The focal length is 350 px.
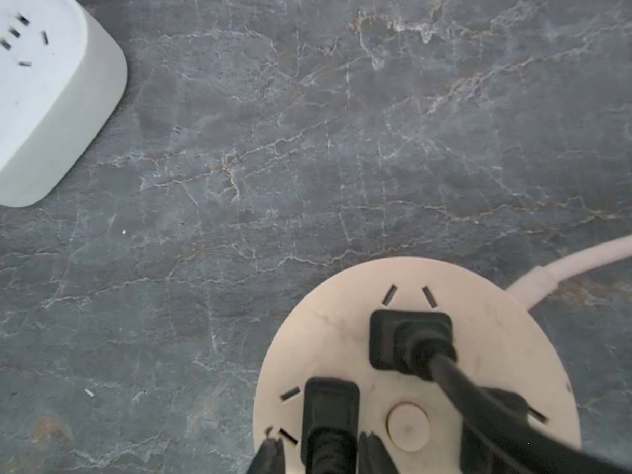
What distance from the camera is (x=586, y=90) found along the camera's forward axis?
151mm

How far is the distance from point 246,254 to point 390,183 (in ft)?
0.24

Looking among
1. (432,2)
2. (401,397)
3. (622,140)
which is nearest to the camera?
(401,397)

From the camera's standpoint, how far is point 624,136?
0.479ft

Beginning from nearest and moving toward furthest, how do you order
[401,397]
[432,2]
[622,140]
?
[401,397] < [622,140] < [432,2]

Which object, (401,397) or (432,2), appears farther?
(432,2)

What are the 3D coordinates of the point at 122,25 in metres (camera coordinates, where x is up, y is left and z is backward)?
(0.102, 0.100, -0.188)

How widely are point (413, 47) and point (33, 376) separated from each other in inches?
9.11

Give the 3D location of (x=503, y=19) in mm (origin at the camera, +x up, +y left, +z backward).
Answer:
(91, -86, -161)

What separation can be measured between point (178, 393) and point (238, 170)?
100 millimetres

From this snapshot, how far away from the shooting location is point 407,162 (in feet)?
0.52

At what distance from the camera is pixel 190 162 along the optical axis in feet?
0.56

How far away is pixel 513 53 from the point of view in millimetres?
158

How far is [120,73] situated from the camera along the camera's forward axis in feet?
0.58

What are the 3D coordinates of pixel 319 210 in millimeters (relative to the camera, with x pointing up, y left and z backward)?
(11, -2, -160)

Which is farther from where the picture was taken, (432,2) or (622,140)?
(432,2)

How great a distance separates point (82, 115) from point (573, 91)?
220mm

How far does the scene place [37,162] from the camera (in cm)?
16.1

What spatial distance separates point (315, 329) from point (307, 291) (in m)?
0.03

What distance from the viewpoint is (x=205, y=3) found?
0.602 feet

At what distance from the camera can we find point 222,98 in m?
0.17

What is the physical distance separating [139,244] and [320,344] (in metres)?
0.10
